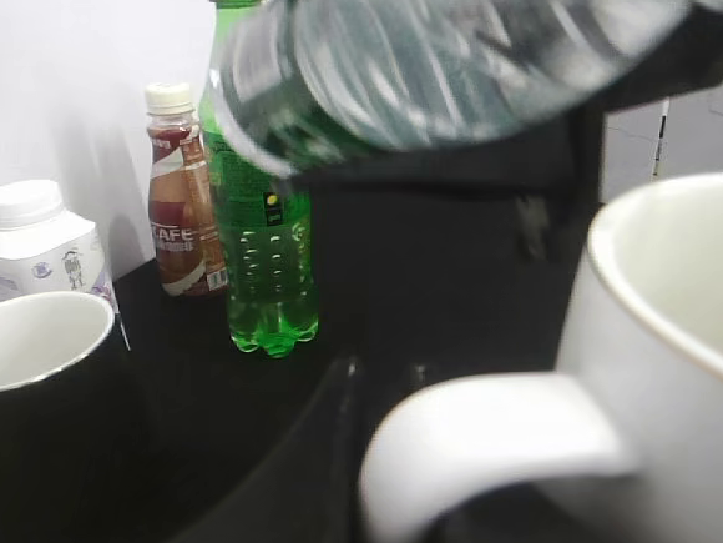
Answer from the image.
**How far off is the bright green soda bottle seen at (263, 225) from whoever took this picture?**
0.37 metres

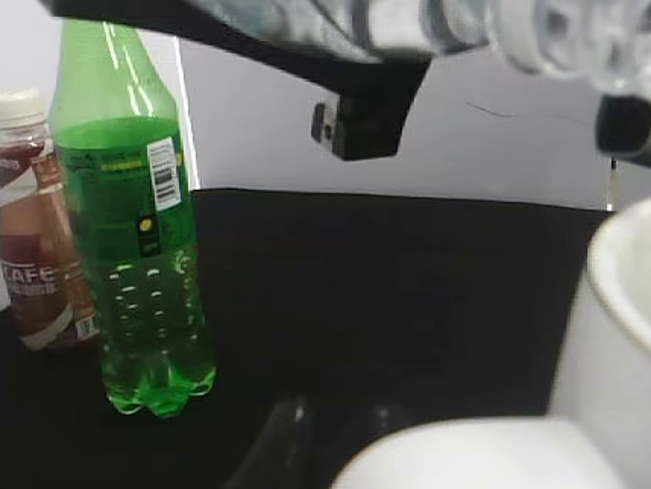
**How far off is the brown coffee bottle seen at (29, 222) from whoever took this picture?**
0.44 metres

